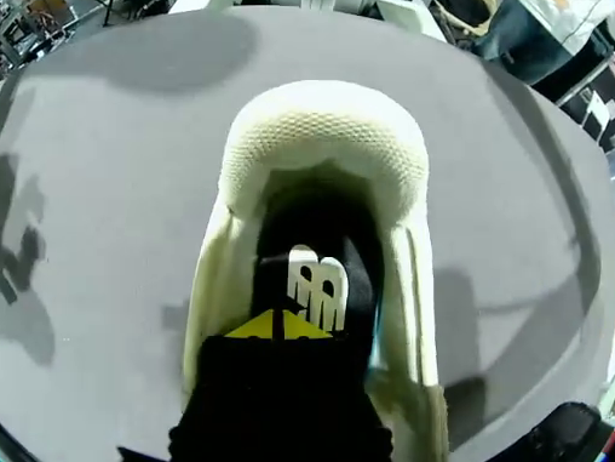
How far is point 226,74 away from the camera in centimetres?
17.6

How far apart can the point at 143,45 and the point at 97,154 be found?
0.440 feet

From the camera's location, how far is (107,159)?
0.153 meters

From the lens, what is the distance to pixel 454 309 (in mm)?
165

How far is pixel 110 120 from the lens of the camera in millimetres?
158

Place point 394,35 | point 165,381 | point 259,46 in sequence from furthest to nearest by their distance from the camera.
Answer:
1. point 394,35
2. point 259,46
3. point 165,381

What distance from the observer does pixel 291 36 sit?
0.191 metres

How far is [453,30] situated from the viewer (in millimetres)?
1081

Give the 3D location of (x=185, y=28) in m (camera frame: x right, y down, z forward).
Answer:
(-0.123, -0.210, 0.182)

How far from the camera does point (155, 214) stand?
152 mm

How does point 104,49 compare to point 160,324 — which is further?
point 104,49

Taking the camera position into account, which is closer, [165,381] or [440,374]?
[165,381]

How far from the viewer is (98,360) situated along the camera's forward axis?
0.127m

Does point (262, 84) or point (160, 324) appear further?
point (262, 84)

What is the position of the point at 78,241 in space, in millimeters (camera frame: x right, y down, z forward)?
(-177, 11, 140)

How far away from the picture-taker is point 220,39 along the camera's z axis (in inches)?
7.19

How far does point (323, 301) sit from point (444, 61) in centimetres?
28.3

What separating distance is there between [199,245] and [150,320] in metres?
0.063

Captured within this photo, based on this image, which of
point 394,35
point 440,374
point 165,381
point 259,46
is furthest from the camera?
point 394,35

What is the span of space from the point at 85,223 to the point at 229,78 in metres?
0.166

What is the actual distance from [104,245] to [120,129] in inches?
3.83

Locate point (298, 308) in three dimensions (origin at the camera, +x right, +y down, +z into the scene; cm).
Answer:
(-0.4, 3.5, 11.3)

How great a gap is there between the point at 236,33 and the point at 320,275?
9.14 inches
